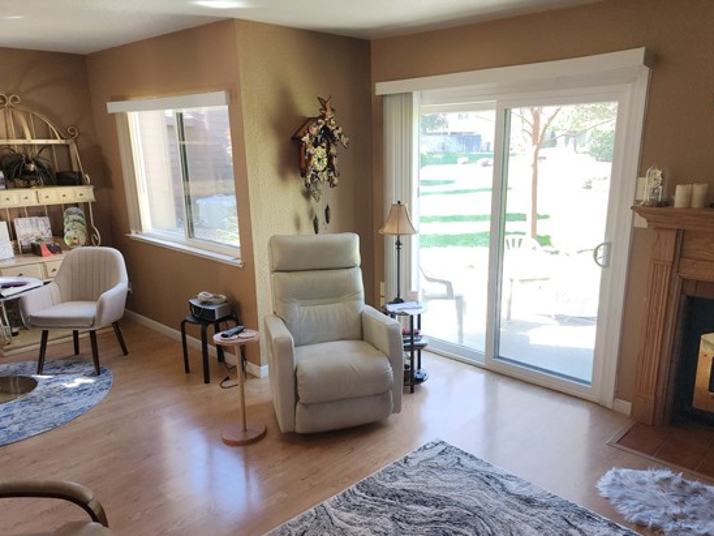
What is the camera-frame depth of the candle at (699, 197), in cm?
297.0
